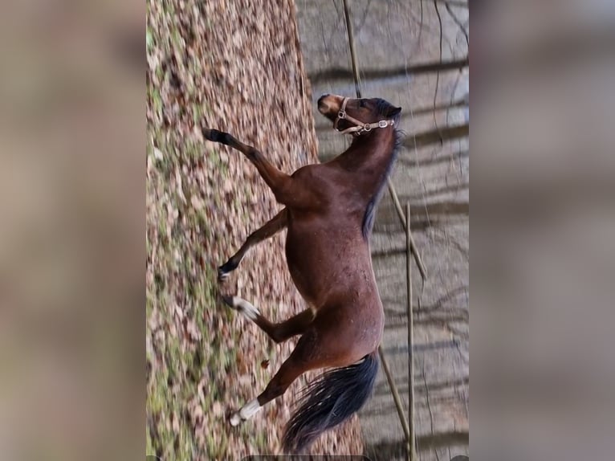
- In this picture, how far from the camera is the bay horse at <325, 267>? I need it in m.
- 4.65 m
- how big is the bay horse at <325, 267> lengthwise
I need it in m.
- 2.55 m
